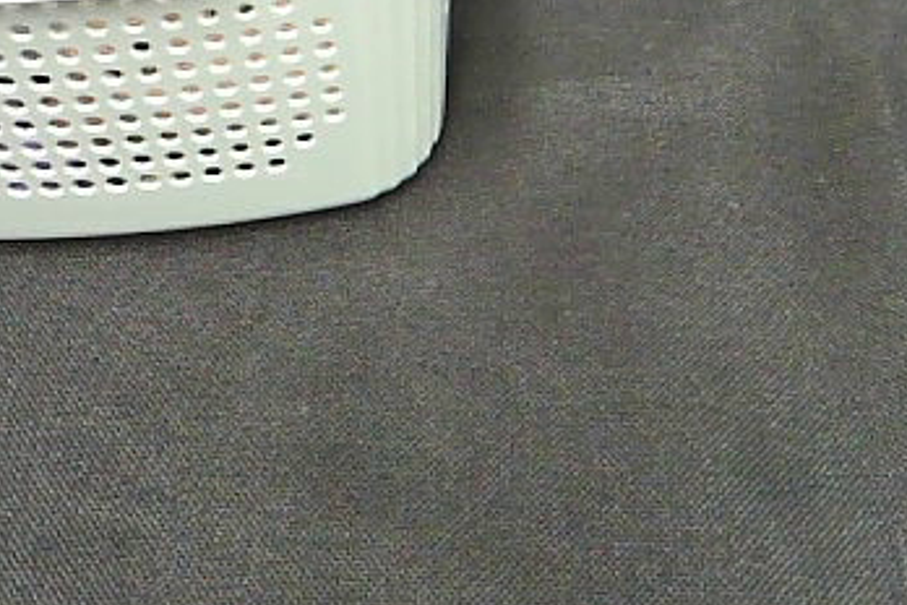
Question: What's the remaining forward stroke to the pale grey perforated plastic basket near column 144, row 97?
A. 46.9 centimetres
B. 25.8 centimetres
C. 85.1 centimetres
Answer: B

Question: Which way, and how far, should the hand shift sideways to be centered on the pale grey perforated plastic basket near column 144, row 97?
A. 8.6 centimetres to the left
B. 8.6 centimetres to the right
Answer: A

